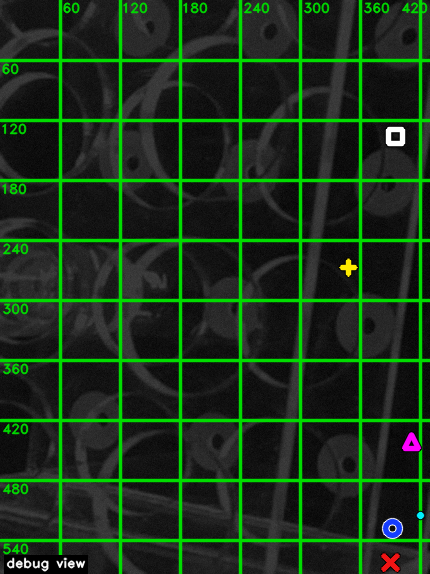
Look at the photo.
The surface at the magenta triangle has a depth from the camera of 8.6 inches.
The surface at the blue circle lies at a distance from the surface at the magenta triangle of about 0.6 inches.
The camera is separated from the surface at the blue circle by 8.6 inches.
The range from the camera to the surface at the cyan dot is 8.5 inches.
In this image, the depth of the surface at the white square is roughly 8.7 inches.
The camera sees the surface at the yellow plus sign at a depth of 8.7 inches.
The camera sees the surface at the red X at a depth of 8.1 inches.
